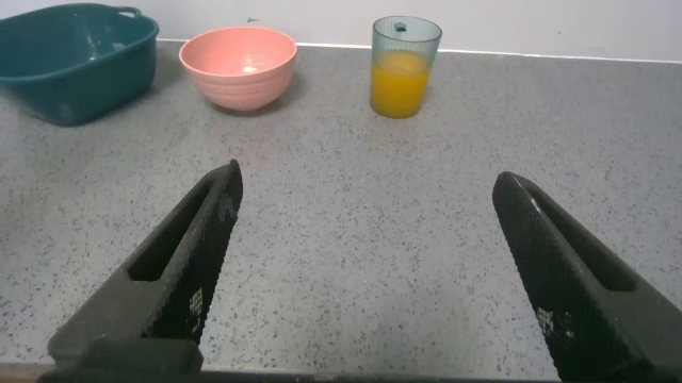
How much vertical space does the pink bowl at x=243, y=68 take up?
about 7.3 centimetres
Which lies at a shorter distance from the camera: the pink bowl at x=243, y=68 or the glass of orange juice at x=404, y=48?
the glass of orange juice
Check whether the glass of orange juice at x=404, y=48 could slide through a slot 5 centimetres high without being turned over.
no
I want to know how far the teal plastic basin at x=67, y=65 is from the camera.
about 53.0 centimetres
